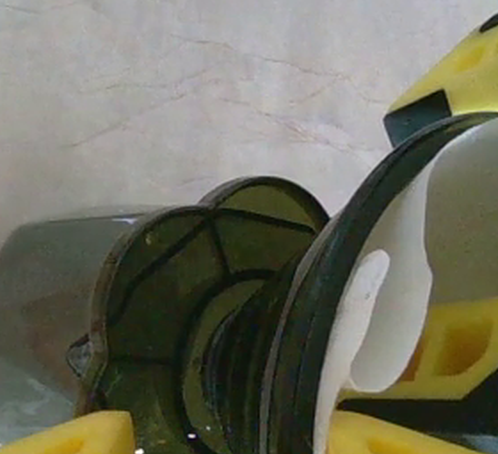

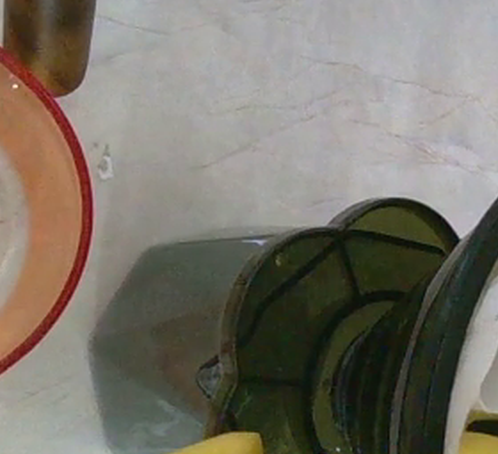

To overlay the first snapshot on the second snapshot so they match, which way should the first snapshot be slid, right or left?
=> right
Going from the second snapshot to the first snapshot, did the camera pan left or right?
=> right
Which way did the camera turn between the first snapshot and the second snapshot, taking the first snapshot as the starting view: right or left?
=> left
